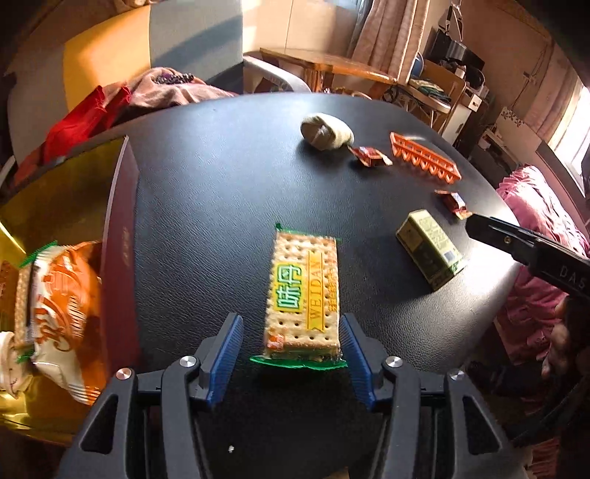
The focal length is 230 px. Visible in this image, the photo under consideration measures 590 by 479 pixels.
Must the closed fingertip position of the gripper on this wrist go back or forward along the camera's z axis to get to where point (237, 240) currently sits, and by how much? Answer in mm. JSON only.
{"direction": "forward", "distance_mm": 56}

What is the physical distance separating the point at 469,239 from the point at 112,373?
376mm

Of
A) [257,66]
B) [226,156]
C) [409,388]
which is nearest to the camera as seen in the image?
[409,388]

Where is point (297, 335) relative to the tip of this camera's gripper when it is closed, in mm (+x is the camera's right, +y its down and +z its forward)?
(4, 11, -3)

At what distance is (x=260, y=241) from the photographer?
188 mm

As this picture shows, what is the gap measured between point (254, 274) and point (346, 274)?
7.4 cm

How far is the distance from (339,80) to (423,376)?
65.61 inches

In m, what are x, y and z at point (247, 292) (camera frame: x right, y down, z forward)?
(-0.031, 0.026, 0.163)

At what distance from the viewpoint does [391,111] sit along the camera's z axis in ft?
1.517

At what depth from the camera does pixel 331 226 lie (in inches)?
8.18

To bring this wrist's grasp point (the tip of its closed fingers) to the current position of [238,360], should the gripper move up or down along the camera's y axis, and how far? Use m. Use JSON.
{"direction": "down", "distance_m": 0.033}

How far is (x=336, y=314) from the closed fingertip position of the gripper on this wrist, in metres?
0.030

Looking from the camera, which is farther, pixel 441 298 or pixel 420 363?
pixel 441 298

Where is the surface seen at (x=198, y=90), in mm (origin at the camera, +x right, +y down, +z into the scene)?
(-226, -412, 411)

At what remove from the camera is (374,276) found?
185 mm

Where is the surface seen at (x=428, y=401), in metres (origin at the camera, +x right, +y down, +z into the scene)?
(0.052, 0.054, 0.061)

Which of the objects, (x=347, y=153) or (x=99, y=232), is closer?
(x=99, y=232)

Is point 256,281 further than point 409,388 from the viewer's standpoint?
Yes

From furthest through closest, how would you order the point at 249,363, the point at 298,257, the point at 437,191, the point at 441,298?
the point at 437,191, the point at 441,298, the point at 298,257, the point at 249,363

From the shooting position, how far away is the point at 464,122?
1338mm

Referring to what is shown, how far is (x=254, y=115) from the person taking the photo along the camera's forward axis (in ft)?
1.044

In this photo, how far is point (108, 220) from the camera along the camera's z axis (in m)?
0.113

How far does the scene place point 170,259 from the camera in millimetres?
167

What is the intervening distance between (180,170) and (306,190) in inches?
5.73

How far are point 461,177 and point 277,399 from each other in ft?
1.610

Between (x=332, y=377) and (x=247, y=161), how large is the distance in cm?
23.6

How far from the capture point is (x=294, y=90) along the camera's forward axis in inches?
19.19
